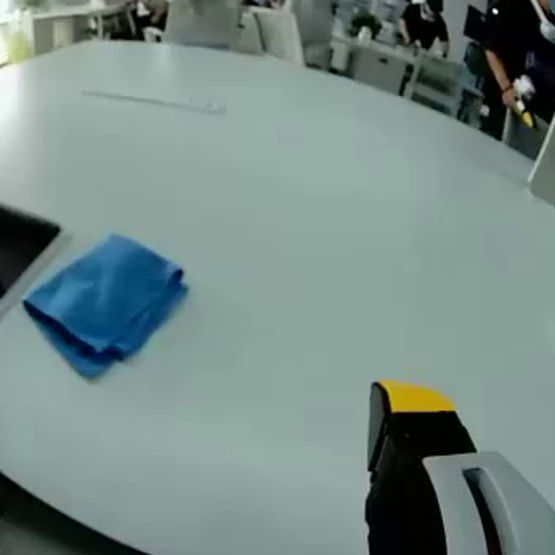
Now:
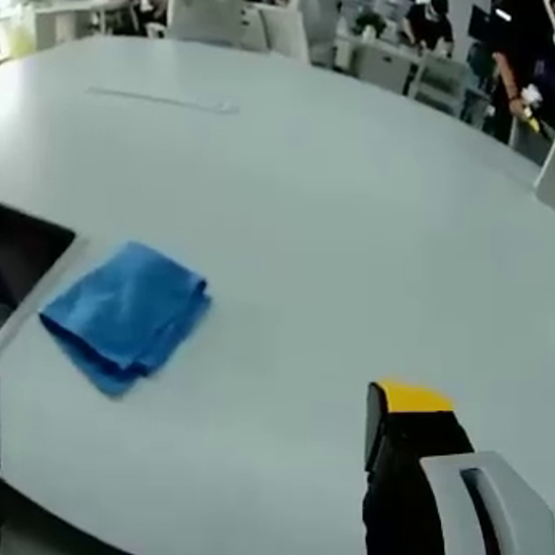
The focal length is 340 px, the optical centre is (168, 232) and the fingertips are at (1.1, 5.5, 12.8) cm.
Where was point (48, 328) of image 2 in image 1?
[31, 314]
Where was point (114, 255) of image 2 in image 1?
[95, 247]
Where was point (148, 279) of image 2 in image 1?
[127, 269]
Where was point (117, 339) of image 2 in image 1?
[95, 324]
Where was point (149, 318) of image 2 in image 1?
[126, 306]
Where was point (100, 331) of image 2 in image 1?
[79, 317]
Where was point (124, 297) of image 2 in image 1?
[103, 286]
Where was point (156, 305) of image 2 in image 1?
[133, 294]
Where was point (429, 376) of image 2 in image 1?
[419, 372]
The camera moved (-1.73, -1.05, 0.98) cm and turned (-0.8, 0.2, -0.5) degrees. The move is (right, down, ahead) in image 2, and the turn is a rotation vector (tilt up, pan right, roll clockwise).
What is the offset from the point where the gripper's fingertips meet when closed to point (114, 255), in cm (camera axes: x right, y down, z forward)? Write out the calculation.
Same point in image 1: (95, 247)
Lens distortion: too large to triangulate
Depth ≈ 28.2 cm
Right of the camera = (x - centre x) * depth / focal length = (114 - 168) * 28.2 / 340 = -4.5 cm
Down from the camera = (y - centre y) * depth / focal length = (255 - 232) * 28.2 / 340 = 1.9 cm
Offset = (right, down, depth) - fingertips = (-4.5, 1.9, 28.2) - (1.1, 5.5, 12.8) = (-5.6, -3.6, 15.4) cm
Between the fingers? no
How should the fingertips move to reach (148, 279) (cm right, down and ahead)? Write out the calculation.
Same point in image 1: (127, 269)
Lens distortion: small
Without the rotation = (127, 269) rotated by (0.8, -0.2, 0.5) degrees = (126, 264)
Shift in x = 126 - 148 = -22 px
Pixels from centre = 126 - 168 = -42 px
Depth = (focal length * move right - pixels from centre * move ahead) / shift = (340 * (-1.73) - (-42) * 0.98) / (-22) = (-588.2 - (-41.16)) / (-22) = -547.04 / (-22) = 24.9 cm
Right of the camera = (x - centre x) * depth / focal length = (148 - 168) * 24.9 / 340 = -1.5 cm
Down from the camera = (y - centre y) * depth / focal length = (279 - 232) * 24.9 / 340 = 3.4 cm
Offset = (right, down, depth) - fingertips = (-1.5, 3.4, 24.9) - (1.1, 5.5, 12.8) = (-2.6, -2.1, 12.1) cm
Between the fingers? no
